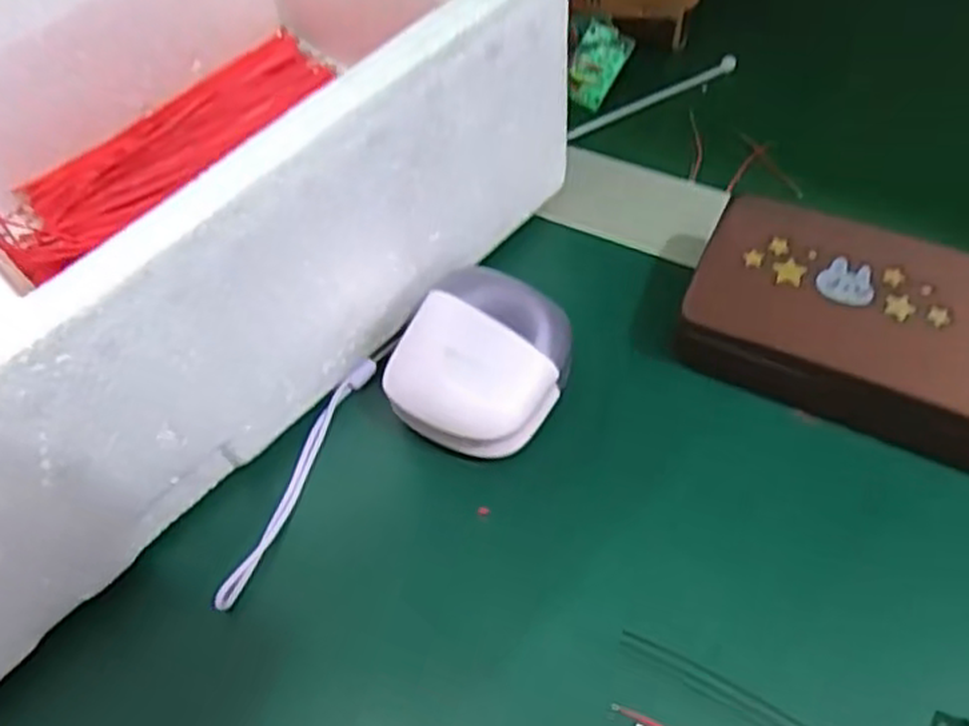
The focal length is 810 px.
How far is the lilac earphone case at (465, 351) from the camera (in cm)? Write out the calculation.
Endpoints: (525, 283), (438, 444)
Physical size ≈ 6.3 cm
Apparent size = sqrt((525 - 438)^2 + (444 - 283)^2) = 183 px
Depth = focal length * physical size / apparent size = 810 * 6.3 / 183 = 27.9 cm
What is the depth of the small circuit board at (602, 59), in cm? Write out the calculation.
Endpoints: (596, 17), (596, 112)
Physical size ≈ 4.5 cm
Apparent size = 112 - 17 = 95 px
Depth = focal length * physical size / apparent size = 810 * 4.5 / 95 = 38.4 cm
